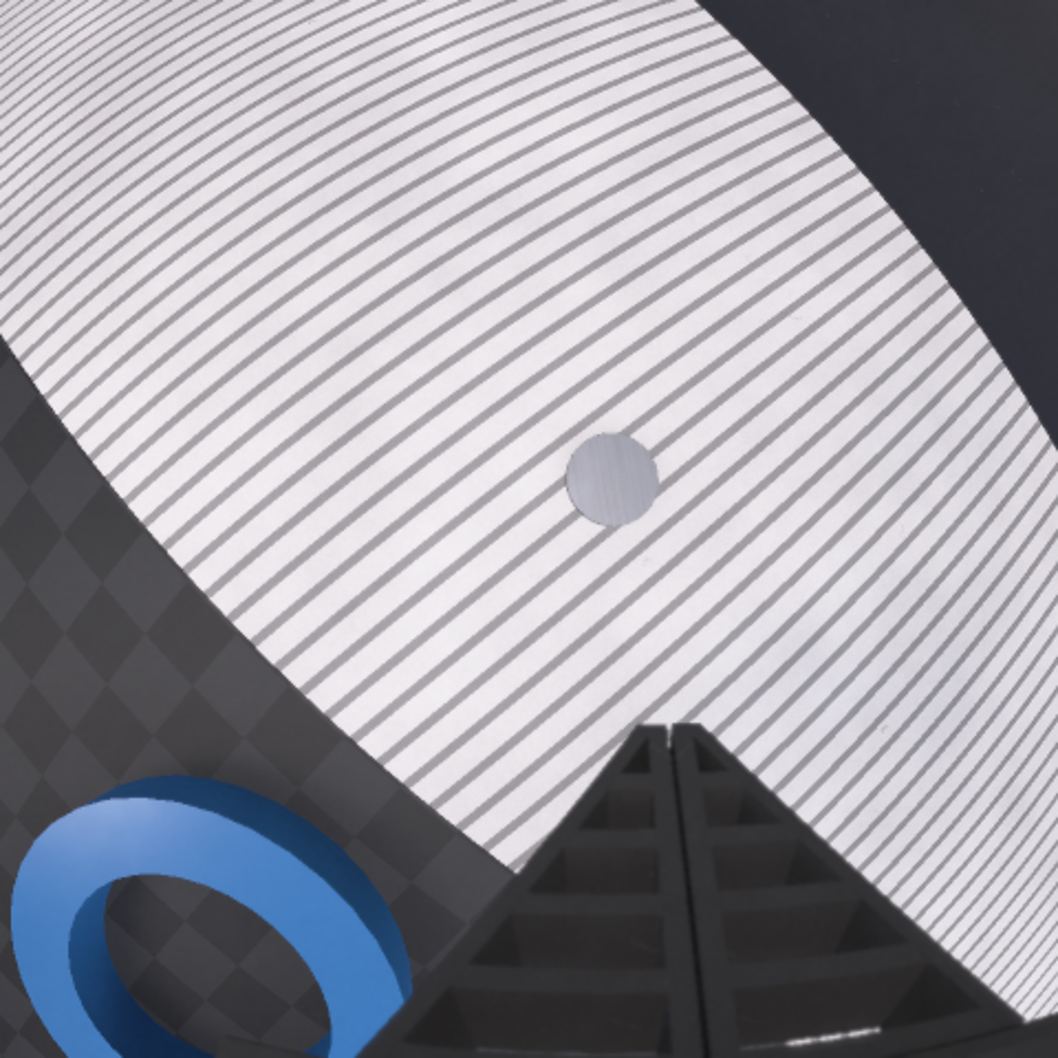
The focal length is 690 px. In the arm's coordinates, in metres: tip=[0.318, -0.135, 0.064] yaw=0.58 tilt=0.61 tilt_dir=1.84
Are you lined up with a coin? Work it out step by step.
Coin: at (611, 479)
Spot straight below the gripper: (585, 694)
Gap right in the picture ≈ 0.007 m
Gap up in the picture ≈ 0.058 m
Picture right, in the arm's axes = (cos(yaw), sin(yaw)) = (cos(0.58), sin(0.58)) = (0.836, 0.548)
Picture up, in the arm's axes = (-sin(yaw), cos(yaw)) = (-0.548, 0.836)
Move = gap right × picture right + gap up × picture up = 0.007 × (0.836, 0.548) + 0.058 × (-0.548, 0.836) = (-0.026, 0.052) m
New position = tip + move = (0.318, -0.135) + (-0.026, 0.052) = (0.292, -0.083) m
Length of the move = √((-0.026)² + 0.052²) = 0.058 m
Lined up (within 0.02 m)? 0.058 ≥ 0.02, so no
